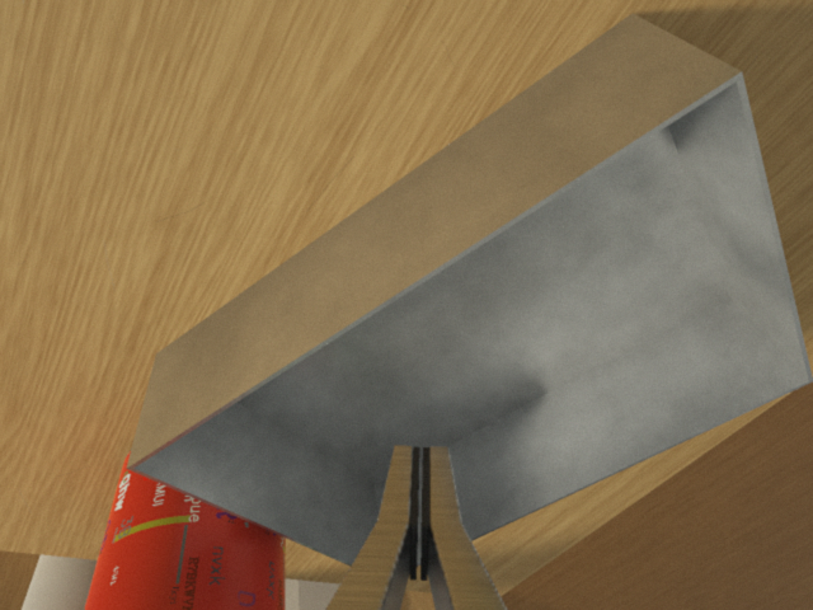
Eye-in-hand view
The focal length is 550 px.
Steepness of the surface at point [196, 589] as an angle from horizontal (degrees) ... 90 deg
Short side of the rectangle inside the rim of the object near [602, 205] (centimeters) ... 14.0 centimetres
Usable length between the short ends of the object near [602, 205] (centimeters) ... 19.9 centimetres
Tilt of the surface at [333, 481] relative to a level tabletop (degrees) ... 90 deg
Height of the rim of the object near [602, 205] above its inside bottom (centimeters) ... 5.0 centimetres
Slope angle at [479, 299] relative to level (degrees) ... 0 deg
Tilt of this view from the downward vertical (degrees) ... 42 deg
